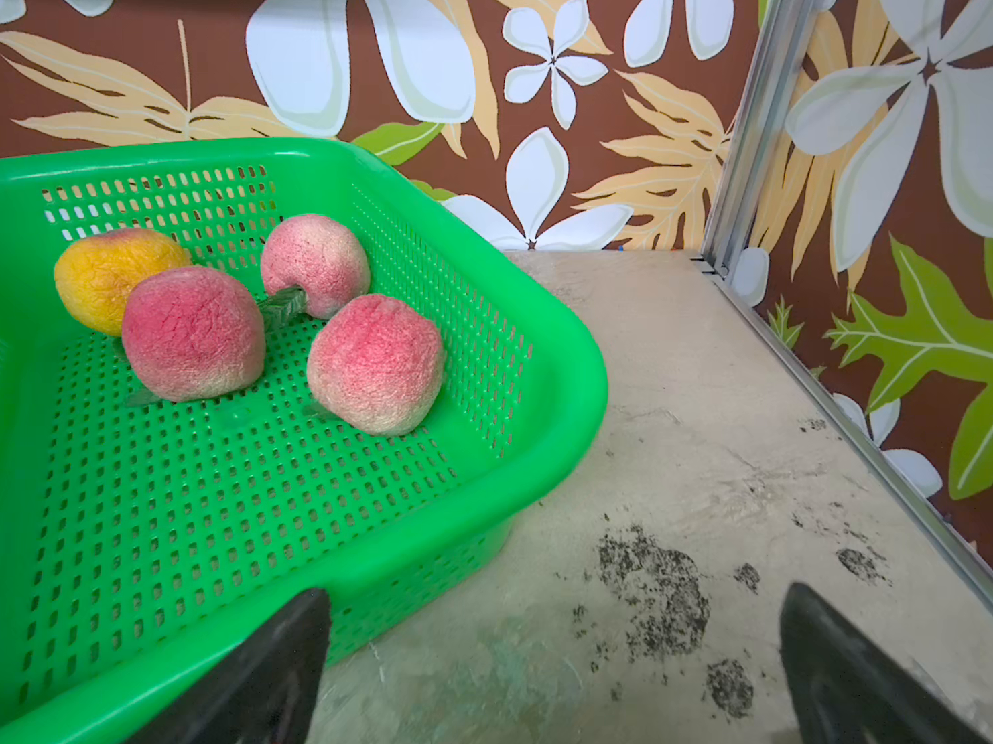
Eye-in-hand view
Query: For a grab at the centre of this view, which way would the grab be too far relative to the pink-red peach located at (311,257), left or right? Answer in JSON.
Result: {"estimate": "right"}
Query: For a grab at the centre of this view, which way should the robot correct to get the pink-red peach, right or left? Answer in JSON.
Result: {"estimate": "left"}
